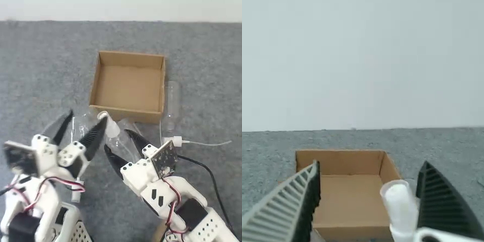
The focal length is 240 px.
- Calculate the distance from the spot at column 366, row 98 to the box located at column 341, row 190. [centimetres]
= 26.8
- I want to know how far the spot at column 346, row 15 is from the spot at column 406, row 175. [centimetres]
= 36.6
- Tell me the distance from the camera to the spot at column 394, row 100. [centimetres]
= 67.6
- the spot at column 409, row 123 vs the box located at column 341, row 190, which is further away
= spot at column 409, row 123
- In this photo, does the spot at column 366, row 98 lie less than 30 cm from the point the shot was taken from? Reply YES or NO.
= NO.
